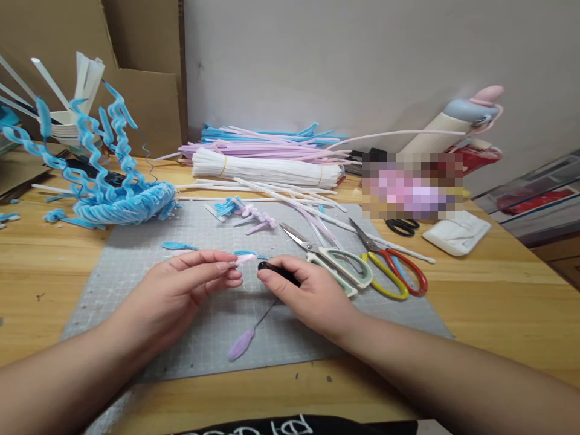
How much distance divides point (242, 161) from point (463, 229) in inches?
17.57

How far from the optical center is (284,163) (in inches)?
15.42

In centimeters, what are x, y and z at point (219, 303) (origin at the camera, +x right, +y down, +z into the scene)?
(-8.6, 14.0, 22.2)

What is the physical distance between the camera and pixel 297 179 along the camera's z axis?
398 millimetres

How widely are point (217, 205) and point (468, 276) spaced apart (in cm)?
43.6

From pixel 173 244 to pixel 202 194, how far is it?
0.465 feet

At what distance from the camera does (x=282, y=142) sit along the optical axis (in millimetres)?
445

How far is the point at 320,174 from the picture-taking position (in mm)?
407

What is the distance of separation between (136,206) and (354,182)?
1.530ft

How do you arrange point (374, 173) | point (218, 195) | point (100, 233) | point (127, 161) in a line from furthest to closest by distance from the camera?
point (374, 173) > point (218, 195) > point (100, 233) > point (127, 161)

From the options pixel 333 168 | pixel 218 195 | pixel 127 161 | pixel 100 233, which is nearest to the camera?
pixel 127 161

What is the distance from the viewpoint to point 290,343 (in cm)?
22.1

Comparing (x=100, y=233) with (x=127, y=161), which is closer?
(x=127, y=161)

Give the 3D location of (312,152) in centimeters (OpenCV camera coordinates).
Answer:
(4.6, -19.0, 43.9)

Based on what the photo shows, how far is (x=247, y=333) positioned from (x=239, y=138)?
0.461 meters

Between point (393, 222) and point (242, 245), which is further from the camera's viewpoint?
point (393, 222)

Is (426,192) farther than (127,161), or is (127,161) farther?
(426,192)

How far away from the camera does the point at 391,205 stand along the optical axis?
467mm

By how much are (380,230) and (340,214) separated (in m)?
0.088

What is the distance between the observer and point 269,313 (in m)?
0.233

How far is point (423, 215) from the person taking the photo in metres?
0.450

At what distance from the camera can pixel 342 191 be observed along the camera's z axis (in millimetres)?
478

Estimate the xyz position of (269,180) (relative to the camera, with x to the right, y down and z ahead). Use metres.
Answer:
(-0.044, -0.100, 0.385)
